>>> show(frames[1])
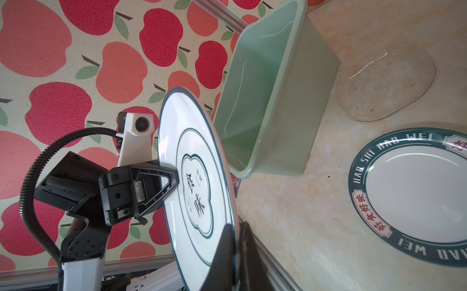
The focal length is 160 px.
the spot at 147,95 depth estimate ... 59.7 centimeters
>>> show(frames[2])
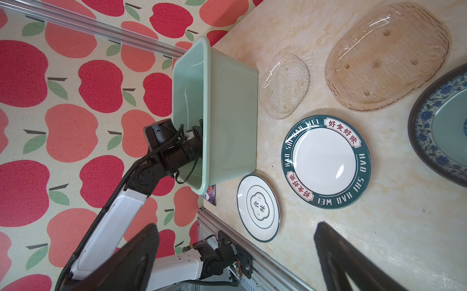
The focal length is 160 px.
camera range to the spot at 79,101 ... 57.5 centimeters
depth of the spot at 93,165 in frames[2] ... 59.9 centimeters
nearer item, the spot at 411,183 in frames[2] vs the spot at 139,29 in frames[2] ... The spot at 411,183 in frames[2]
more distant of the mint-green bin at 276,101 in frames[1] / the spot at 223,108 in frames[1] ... The spot at 223,108 in frames[1]
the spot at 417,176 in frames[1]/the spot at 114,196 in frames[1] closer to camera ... The spot at 114,196 in frames[1]
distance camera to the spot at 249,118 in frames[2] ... 48.0 centimeters
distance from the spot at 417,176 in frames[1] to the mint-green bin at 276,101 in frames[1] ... 25.0 centimeters
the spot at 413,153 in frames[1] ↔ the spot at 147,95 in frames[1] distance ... 72.0 centimeters
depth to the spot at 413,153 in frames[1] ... 26.6 centimeters
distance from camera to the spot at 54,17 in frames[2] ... 52.8 centimeters
